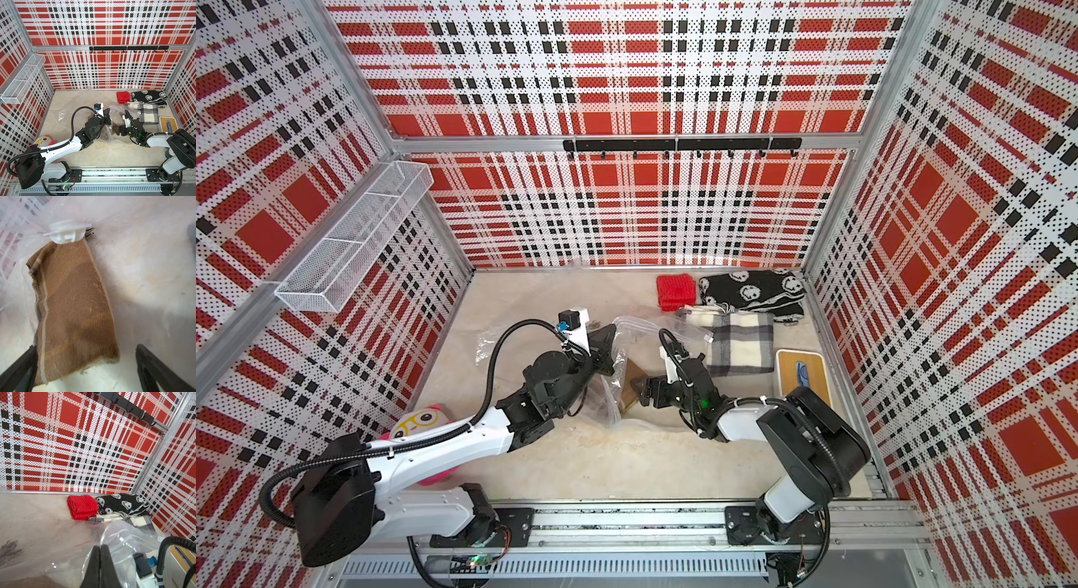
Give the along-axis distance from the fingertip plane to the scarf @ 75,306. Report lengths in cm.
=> 7.0
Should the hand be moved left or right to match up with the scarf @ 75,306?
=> left
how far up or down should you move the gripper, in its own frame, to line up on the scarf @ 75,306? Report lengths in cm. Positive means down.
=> -0.1
